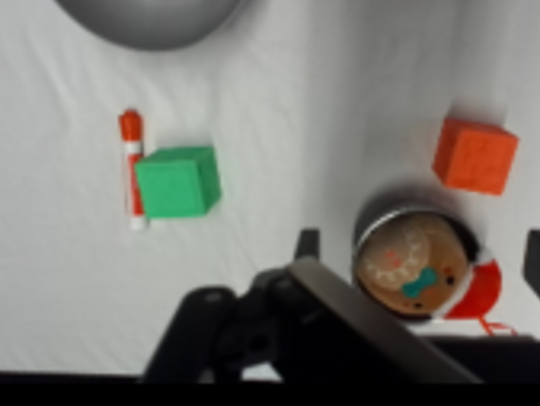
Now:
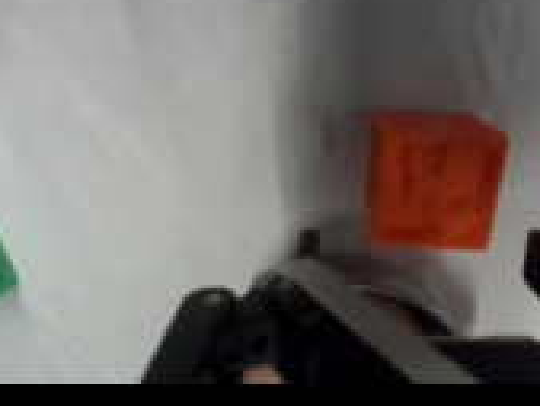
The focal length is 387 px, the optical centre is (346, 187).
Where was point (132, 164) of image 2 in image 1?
[306, 135]
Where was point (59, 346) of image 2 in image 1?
[234, 240]
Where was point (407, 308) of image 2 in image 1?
[454, 223]
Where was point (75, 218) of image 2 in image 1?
[265, 162]
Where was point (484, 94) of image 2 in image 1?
[504, 117]
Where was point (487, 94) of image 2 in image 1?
[505, 117]
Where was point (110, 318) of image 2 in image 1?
[269, 224]
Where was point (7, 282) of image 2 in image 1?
[219, 195]
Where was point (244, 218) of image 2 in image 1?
[361, 172]
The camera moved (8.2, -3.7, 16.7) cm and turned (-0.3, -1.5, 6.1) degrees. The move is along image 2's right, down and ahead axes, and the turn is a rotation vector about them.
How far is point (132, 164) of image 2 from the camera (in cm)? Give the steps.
Same point in image 1: (306, 135)
Lens distortion: small
Without the rotation = (306, 135) rotated by (0.3, 1.5, -6.1) degrees = (311, 137)
Parallax in x = 311 − 132 = 179 px
Pixels from centre = 311 − 346 = -35 px
Depth = (focal length × move right − pixels from centre × move ahead) / parallax = (387 × 8.2 − (-35) × 16.7) / 179 = (3173.4 − (-584.5)) / 179 = 3757.9 / 179 = 21.0 cm
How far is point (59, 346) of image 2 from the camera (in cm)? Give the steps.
Same point in image 1: (234, 240)
Lens distortion: small
Without the rotation = (234, 240) rotated by (0.3, 1.5, -6.1) degrees = (251, 249)
Parallax in x = 251 − 59 = 192 px
Pixels from centre = 251 − 346 = -95 px
Depth = (focal length × move right − pixels from centre × move ahead) / parallax = (387 × 8.2 − (-95) × 16.7) / 192 = (3173.4 − (-1586.5)) / 192 = 4759.9 / 192 = 24.8 cm
